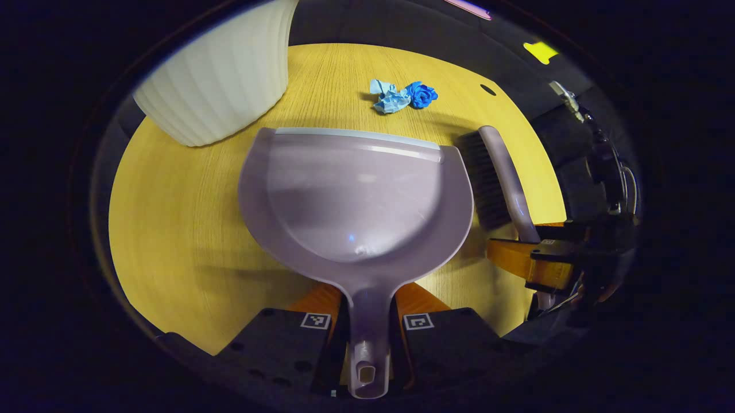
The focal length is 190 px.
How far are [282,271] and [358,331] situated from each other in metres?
0.09

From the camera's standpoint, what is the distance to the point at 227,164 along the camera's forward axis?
0.16 metres

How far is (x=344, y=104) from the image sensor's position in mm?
209

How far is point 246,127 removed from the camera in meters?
0.17

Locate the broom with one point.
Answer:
(499, 178)

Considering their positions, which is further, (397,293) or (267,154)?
(267,154)

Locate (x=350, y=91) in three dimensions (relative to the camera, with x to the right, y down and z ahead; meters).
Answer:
(-0.024, -0.197, 0.217)

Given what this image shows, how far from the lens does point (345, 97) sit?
212mm

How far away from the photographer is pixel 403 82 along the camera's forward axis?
0.25m

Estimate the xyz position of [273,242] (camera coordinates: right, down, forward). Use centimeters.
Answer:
(-7.0, 2.8, 12.2)

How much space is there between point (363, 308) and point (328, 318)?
0.04m

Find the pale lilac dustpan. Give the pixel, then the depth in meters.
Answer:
(356,195), 0.165 meters

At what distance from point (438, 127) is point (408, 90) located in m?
0.08

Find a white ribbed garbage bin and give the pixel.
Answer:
(218, 80)

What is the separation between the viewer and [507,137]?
0.903ft

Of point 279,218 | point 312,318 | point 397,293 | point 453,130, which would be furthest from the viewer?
point 453,130

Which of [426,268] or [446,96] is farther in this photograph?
[446,96]

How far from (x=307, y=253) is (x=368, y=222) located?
60mm

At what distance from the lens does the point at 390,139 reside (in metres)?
0.17

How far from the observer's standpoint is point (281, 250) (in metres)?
0.12
